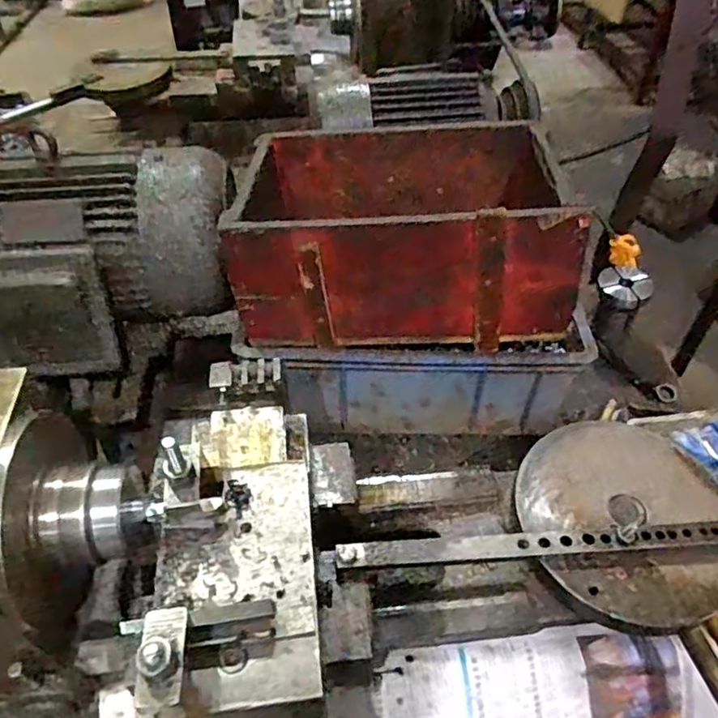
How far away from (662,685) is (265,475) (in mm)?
396

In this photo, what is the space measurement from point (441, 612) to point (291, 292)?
339 mm

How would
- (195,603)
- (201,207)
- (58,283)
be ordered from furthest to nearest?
(201,207)
(58,283)
(195,603)

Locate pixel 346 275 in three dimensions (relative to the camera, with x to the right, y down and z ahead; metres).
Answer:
(-0.013, -0.086, 0.629)

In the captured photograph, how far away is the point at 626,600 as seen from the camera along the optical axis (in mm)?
484

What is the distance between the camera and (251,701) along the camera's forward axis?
0.391m

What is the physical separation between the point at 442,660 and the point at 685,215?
2.206 metres

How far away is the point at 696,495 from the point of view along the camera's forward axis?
0.547 m

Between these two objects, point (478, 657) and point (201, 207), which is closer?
point (478, 657)

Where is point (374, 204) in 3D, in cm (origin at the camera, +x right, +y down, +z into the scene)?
(2.1, -20.5, 81.2)

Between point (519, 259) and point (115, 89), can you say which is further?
point (115, 89)

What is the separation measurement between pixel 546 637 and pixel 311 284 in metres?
0.396

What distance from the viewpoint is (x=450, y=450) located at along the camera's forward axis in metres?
0.755

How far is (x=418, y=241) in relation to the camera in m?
0.596

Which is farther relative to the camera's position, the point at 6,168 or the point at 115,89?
the point at 115,89

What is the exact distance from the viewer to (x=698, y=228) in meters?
2.235

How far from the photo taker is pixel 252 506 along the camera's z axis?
47.4 centimetres

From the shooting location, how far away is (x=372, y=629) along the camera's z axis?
0.486 m

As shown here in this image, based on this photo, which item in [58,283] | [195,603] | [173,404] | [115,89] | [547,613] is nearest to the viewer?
[195,603]

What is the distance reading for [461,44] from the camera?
3.972 feet

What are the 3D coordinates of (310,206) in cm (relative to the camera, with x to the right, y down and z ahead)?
(-6.4, -20.3, 81.4)

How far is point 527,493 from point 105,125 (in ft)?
4.333

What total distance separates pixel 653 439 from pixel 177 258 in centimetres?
52.4
